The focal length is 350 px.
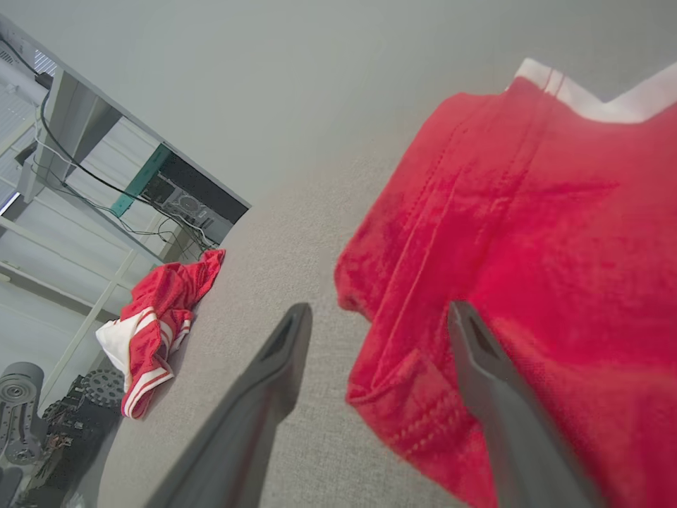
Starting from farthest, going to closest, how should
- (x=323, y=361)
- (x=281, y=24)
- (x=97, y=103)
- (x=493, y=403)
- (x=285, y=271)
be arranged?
(x=97, y=103)
(x=281, y=24)
(x=285, y=271)
(x=323, y=361)
(x=493, y=403)

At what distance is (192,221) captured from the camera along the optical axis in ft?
4.632

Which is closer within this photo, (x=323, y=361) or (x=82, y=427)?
(x=323, y=361)

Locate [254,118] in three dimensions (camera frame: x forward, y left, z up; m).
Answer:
(0.760, 0.171, 0.278)

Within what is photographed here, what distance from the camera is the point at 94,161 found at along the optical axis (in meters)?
2.000

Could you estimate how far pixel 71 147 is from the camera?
1.139m

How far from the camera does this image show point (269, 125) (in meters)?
0.763

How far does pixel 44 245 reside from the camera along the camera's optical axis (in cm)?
193.0

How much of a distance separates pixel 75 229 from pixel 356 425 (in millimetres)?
2385

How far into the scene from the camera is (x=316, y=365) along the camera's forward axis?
19.4cm

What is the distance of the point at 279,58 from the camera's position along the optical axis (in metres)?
0.633

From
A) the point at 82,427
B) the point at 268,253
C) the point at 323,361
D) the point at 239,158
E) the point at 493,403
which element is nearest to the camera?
the point at 493,403

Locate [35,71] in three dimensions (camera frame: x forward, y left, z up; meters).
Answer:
(1.039, 0.824, 0.496)

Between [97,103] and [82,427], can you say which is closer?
[97,103]

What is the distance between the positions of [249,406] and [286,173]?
2.723ft

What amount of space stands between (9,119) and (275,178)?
6.243 feet

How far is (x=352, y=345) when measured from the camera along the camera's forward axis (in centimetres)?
18.1

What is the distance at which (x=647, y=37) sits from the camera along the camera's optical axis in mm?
160

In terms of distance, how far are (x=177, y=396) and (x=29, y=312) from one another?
6.720 ft

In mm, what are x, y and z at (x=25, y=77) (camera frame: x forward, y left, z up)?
(991, 812, 459)

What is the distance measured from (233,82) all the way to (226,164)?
0.240 metres

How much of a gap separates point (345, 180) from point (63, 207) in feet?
7.392

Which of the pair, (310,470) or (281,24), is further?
(281,24)
